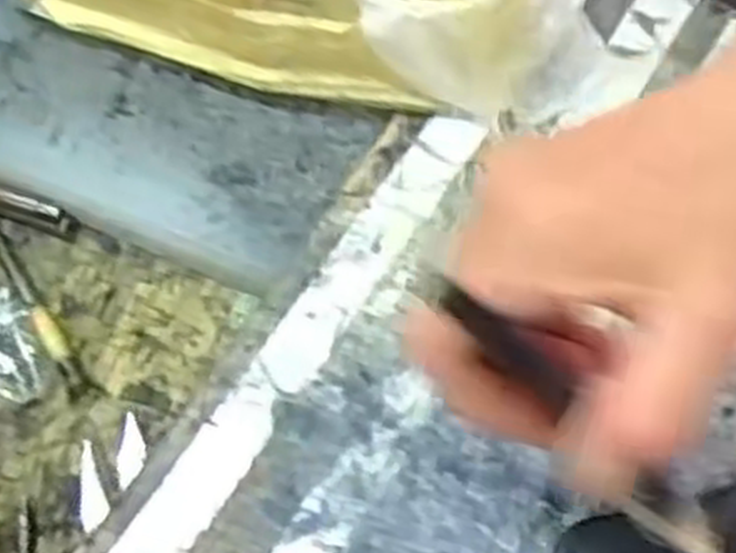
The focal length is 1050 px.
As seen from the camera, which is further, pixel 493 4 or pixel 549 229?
pixel 493 4

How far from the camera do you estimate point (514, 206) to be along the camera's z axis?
0.241 meters

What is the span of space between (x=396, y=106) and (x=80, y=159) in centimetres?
12.0

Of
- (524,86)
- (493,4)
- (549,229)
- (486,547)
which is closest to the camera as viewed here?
(549,229)

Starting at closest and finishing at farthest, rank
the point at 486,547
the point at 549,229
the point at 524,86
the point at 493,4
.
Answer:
the point at 549,229, the point at 486,547, the point at 493,4, the point at 524,86

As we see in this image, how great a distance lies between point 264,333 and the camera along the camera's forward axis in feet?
1.151

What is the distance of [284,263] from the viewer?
36.2 cm

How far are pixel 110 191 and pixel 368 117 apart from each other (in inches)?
3.90

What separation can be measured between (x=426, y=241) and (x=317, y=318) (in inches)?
1.81

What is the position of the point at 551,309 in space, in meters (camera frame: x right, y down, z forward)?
(0.040, 0.007, 0.232)

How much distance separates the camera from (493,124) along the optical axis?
14.92 inches

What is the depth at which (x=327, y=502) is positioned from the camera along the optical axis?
32.5 cm

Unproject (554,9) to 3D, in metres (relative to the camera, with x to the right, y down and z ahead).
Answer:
(0.067, -0.096, 0.380)

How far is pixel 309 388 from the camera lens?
341 mm

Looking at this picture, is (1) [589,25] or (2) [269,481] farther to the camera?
(1) [589,25]

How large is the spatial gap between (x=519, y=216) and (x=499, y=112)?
0.147 metres

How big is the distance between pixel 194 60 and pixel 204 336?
10.3 centimetres

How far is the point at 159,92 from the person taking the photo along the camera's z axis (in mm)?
402

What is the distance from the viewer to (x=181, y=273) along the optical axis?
0.404 meters

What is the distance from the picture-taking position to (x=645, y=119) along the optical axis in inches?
9.78

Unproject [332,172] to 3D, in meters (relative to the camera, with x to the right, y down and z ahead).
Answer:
(-0.013, -0.038, 0.383)

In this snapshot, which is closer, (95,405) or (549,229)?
(549,229)
